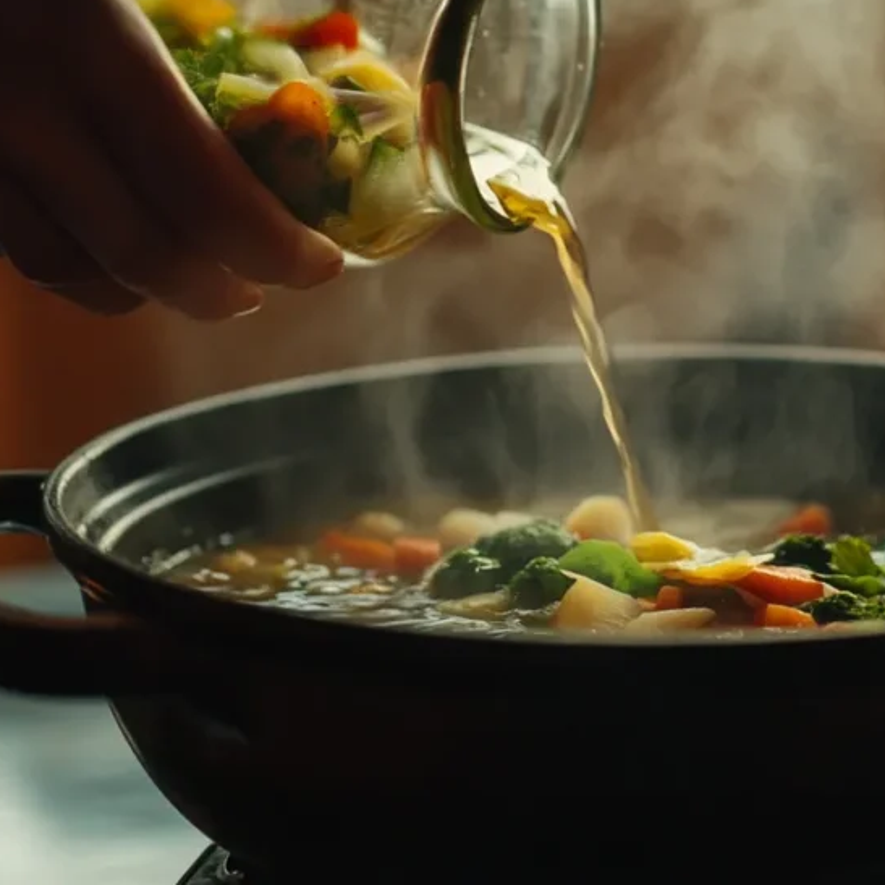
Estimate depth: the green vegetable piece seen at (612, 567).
78.8 centimetres from the camera.
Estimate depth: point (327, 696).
64.2 centimetres from the camera.
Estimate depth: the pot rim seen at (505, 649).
62.3 centimetres from the camera.
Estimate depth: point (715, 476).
94.1 centimetres from the camera.
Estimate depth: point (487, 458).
93.0 centimetres from the camera.
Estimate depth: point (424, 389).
89.8 centimetres from the camera.
